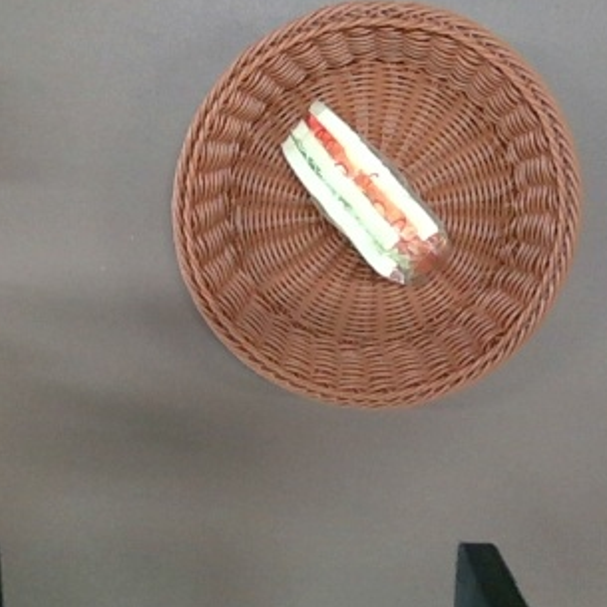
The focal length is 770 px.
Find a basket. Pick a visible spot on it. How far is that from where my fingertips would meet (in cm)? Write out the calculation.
Where the fingertips would meet: at (234, 554), depth: about 16.3 cm
Basket: at (442, 98), depth: about 57.9 cm
Ahead = object depth - fingertip depth = 57.9 - 16.3 = 41.6 cm
Right of the fingertips: about 12.5 cm
Down from the fingertips: about -20.9 cm
Distance = sqrt(ahead^2 + right^2 + down^2) = sqrt(41.6^2 + 12.5^2 + (-20.9)^2) = 48.2 cm
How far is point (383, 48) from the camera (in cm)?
55.7
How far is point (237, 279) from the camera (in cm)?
60.7
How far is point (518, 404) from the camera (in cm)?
64.3
